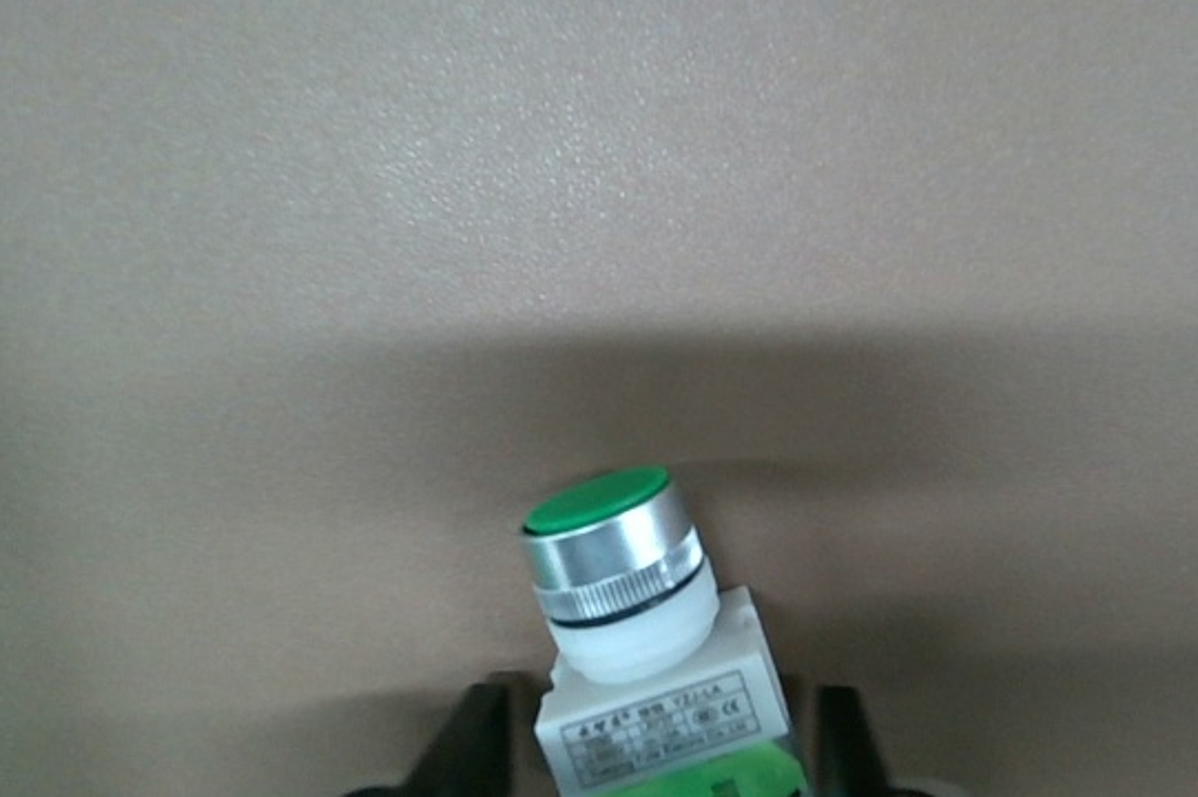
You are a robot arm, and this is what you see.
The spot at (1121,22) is 0 centimetres above the table.
